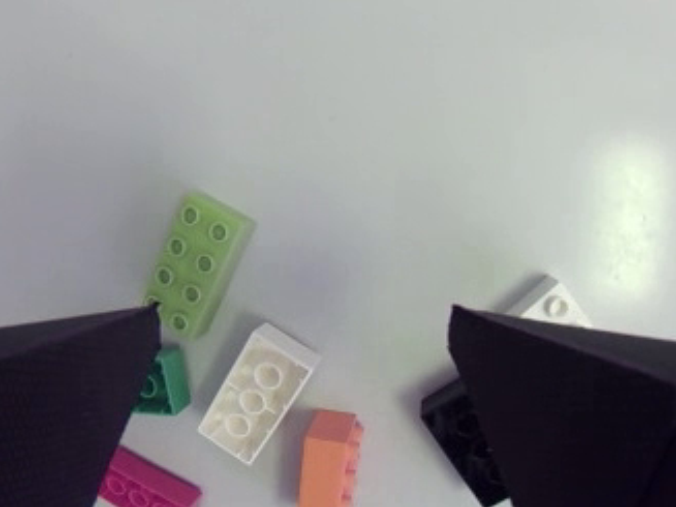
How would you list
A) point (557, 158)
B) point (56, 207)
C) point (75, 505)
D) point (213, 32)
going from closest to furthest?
point (75, 505)
point (557, 158)
point (213, 32)
point (56, 207)

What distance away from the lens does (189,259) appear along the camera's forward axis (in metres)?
0.21

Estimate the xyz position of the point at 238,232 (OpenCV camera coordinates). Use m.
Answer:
(-0.043, -0.009, 0.202)

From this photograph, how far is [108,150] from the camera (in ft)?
0.76

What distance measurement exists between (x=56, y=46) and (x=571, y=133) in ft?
0.96

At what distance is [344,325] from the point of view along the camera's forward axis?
0.22 m

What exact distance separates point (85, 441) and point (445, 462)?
0.611 feet

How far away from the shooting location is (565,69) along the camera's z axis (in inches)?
7.37

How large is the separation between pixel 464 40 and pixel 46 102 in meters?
0.24

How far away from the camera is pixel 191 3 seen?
0.21m

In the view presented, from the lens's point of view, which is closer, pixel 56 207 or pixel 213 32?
pixel 213 32

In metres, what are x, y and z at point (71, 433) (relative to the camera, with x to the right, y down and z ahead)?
(-0.047, 0.034, 0.071)

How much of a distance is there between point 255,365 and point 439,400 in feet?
0.27

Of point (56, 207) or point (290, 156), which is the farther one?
point (56, 207)

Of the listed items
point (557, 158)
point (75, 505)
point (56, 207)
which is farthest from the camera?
point (56, 207)

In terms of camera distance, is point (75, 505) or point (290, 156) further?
point (290, 156)

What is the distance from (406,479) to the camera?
22.1cm

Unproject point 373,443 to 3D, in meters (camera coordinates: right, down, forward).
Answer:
(0.018, 0.095, 0.221)

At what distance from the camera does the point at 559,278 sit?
0.20 meters

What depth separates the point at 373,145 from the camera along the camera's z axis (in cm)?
20.6

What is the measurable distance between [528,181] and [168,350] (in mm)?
191

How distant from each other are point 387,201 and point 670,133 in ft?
0.48

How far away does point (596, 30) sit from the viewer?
18.2cm
